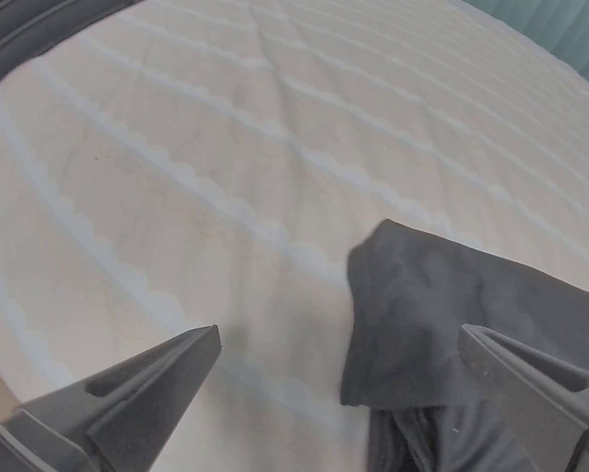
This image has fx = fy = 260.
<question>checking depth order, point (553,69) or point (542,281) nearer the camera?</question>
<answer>point (542,281)</answer>
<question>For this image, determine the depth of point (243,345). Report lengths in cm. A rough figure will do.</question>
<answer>14 centimeters</answer>
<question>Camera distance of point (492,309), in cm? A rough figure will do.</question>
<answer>14 centimeters</answer>
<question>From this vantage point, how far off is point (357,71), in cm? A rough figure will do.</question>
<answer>27 centimeters</answer>
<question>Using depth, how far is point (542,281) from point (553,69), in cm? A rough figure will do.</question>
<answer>90 centimeters</answer>
